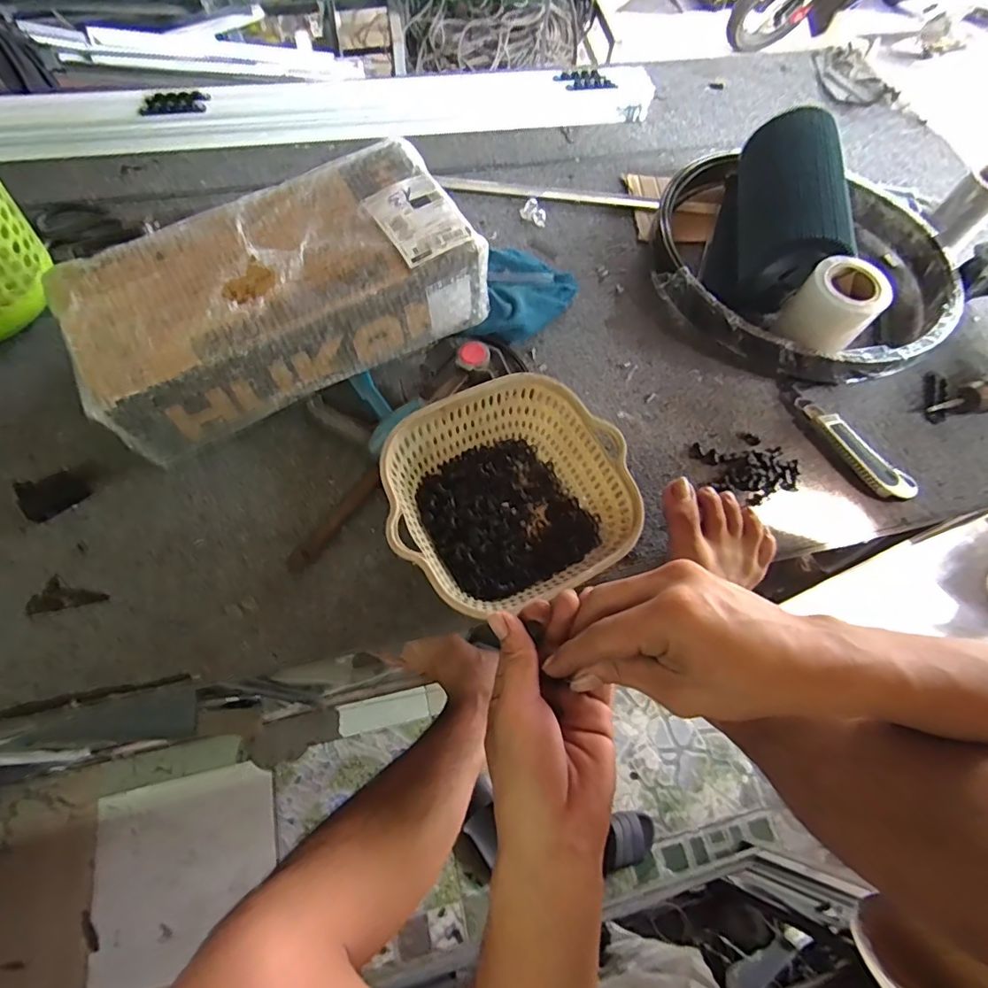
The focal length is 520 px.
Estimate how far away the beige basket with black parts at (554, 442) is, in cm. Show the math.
Endpoints: (388, 544), (628, 448)
True size: about 23.9 cm
Size in the image = sqrt((628 - 388)^2 + (544 - 448)^2) = 258 px
Distance = focal length * true size / size in the image = 520 * 23.9 / 258 = 48.2 cm
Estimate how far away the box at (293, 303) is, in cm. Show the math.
Endpoints: (77, 395), (484, 238)
True size: about 43.6 cm
Size in the image = sqrt((484 - 77)^2 + (395 - 238)^2) = 436 px
Distance = focal length * true size / size in the image = 520 * 43.6 / 436 = 52.0 cm
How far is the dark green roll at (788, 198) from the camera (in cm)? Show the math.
Endpoints: (820, 107), (753, 317)
True size: about 27.9 cm
Size in the image = sqrt((820 - 753)^2 + (317 - 107)^2) = 220 px
Distance = focal length * true size / size in the image = 520 * 27.9 / 220 = 65.9 cm
